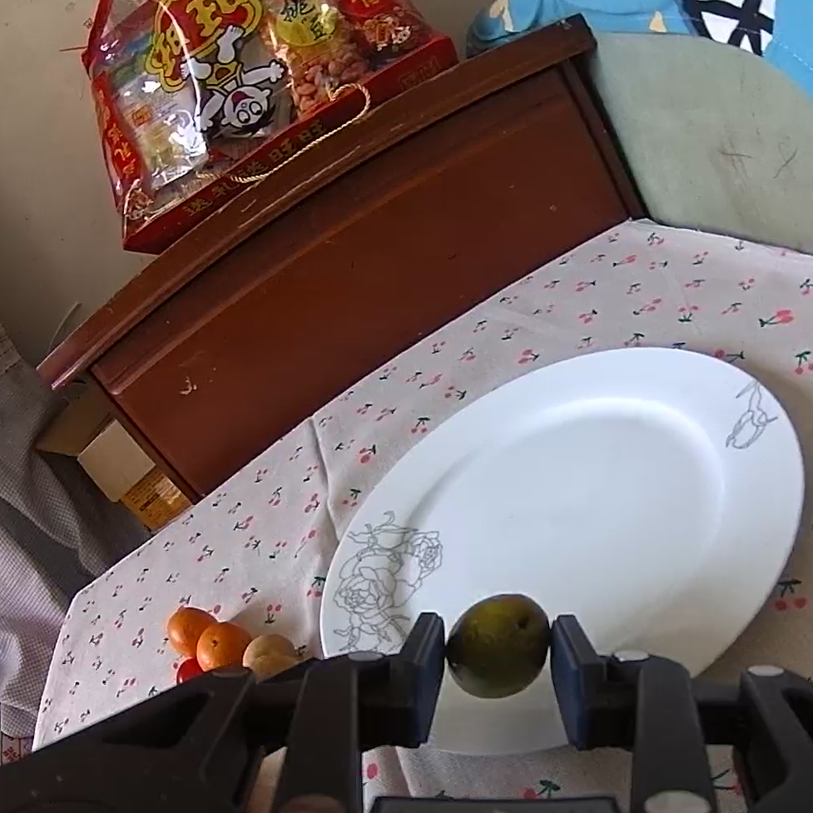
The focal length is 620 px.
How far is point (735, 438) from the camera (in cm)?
22.2
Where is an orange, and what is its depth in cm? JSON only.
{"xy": [221, 646], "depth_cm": 26.6}
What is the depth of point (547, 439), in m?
0.29
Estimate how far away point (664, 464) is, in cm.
24.0
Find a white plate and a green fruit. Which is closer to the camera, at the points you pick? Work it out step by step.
White plate: pixel (628, 488), depth ≈ 24.1 cm
Green fruit: pixel (499, 642), depth ≈ 13.4 cm
Depths: 13.4 < 24.1
Answer: green fruit
